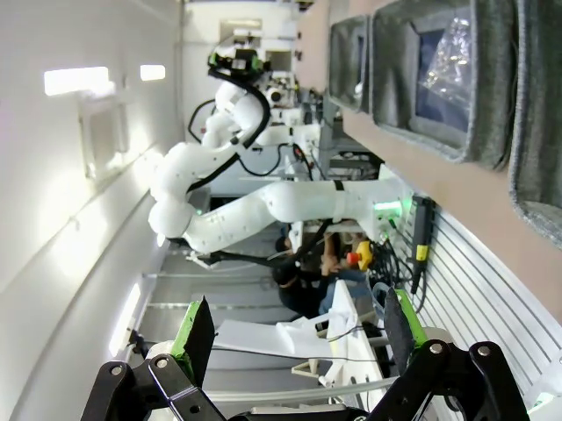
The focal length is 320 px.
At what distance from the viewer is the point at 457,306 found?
61.6cm

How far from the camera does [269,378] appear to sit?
3002 millimetres

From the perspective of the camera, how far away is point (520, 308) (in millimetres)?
422

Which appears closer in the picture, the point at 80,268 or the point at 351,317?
the point at 351,317

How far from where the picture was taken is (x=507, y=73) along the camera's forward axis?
0.254m

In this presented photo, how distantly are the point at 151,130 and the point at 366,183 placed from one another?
3.775m

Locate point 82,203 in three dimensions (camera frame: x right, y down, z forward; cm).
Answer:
(-162.2, -12.0, 231.3)

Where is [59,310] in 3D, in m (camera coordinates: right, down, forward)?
(-1.594, 0.665, 1.886)

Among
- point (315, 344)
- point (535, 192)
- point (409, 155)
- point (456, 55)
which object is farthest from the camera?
point (315, 344)

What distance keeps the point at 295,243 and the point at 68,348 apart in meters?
1.990

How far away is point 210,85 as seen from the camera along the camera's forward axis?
5.202 metres

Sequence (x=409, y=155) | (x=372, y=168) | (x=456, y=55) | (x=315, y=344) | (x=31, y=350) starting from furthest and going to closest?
(x=372, y=168) → (x=31, y=350) → (x=315, y=344) → (x=409, y=155) → (x=456, y=55)

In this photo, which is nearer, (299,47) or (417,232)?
(417,232)

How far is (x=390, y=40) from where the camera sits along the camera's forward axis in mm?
492

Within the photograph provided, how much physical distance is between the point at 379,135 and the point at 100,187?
2682mm

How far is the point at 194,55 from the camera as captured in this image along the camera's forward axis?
498.4 centimetres

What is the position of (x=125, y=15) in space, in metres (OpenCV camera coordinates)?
(-1.686, -2.229, 2.737)

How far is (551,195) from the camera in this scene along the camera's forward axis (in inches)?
8.78

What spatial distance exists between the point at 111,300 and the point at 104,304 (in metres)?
0.124

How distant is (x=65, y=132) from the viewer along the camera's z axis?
6.602 ft

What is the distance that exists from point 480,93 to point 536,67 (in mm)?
88

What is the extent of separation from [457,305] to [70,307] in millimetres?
2517

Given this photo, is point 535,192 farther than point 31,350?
No
